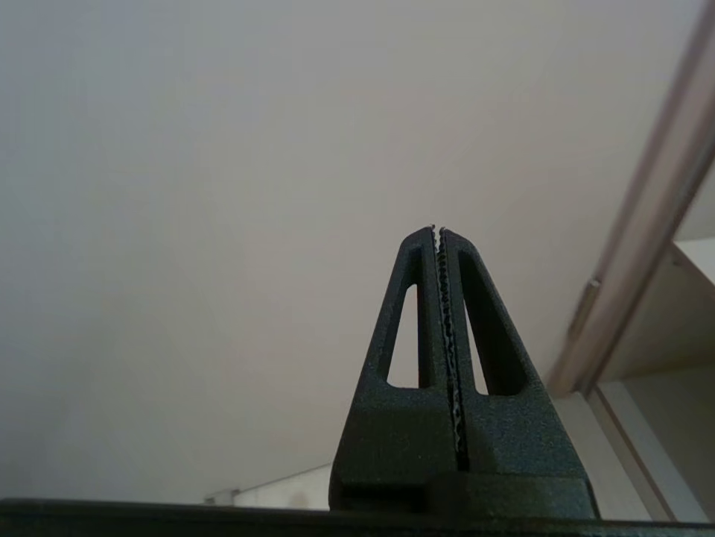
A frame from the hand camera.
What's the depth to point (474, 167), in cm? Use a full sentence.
The range from the camera to point (474, 167) is 52.9cm.
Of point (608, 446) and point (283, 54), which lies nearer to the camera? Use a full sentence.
The nearer to the camera, of point (608, 446) and point (283, 54), is point (283, 54).
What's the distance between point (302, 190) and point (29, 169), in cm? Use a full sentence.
Point (302, 190) and point (29, 169) sit about 24.6cm from each other.
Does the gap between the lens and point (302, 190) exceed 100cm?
no
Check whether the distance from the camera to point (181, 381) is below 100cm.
yes
